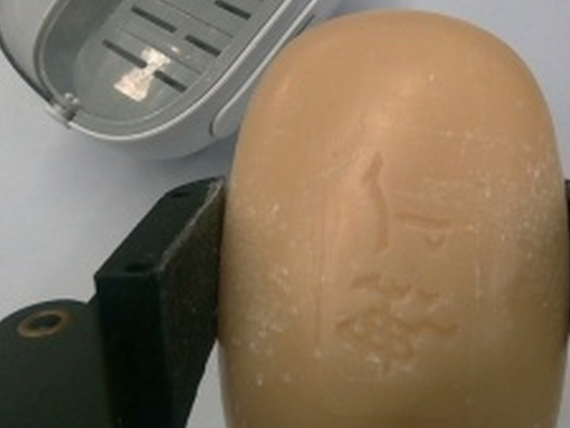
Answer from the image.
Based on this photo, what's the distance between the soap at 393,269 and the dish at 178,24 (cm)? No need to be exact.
15
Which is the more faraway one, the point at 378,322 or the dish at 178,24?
dish at 178,24
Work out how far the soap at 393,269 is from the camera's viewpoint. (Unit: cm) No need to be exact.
8
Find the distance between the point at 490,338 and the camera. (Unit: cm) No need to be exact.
8
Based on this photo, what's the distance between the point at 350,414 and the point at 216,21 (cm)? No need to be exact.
16
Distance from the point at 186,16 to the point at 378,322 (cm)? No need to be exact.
16
